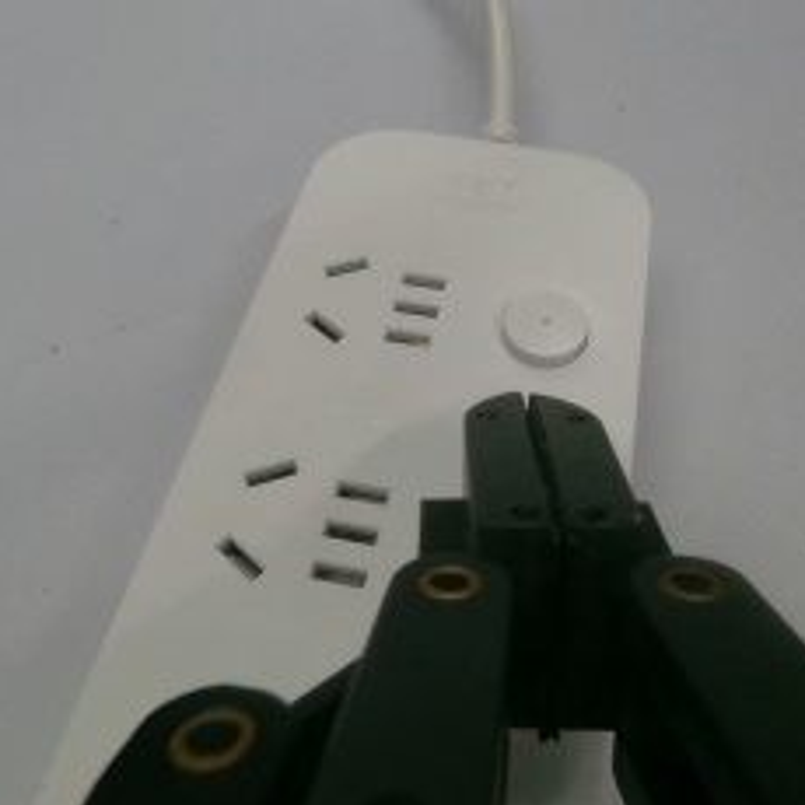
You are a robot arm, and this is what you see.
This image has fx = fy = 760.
the round white button at (544, 327) broader than 1 inch
nope

Range to the strip at (407, 383), in inches? Round it.
around 5 inches

dist the strip at (407, 383) to the round white button at (544, 327), in inches? Round it.
around 1 inch

Let me know the depth of the round white button at (544, 327). Measure in inches. Round it.
around 5 inches

